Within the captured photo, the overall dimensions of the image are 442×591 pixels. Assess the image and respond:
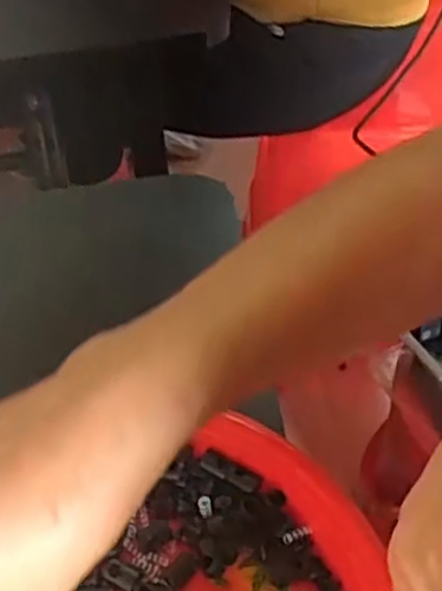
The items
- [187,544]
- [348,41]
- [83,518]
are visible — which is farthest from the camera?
[348,41]

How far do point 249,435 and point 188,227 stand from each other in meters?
0.173

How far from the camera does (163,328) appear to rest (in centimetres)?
25.4

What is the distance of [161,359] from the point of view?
0.241 m

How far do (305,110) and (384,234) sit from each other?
659 mm

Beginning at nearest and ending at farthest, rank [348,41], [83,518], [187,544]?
[83,518] → [187,544] → [348,41]

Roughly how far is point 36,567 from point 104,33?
1.820 feet

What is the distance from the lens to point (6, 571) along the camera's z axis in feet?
0.702

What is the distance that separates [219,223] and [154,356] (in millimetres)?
244

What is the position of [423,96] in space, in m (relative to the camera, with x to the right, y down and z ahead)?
(0.251, -0.243, 1.020)

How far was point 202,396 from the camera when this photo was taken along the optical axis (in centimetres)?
24.0

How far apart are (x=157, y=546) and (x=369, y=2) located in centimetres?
73.9

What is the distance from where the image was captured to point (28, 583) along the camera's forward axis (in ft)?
0.713

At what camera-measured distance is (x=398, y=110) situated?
3.323 feet

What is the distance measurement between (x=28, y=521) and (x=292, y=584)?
0.147 m

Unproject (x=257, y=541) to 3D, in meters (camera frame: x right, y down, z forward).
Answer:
(0.015, 0.105, 0.329)

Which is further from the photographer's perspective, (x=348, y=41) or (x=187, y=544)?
(x=348, y=41)

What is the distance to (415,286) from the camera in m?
0.307

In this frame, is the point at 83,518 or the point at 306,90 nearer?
the point at 83,518

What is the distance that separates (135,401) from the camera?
0.232 meters

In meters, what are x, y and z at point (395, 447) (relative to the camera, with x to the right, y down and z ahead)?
(0.211, 0.184, 0.947)

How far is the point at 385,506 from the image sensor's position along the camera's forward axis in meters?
0.932
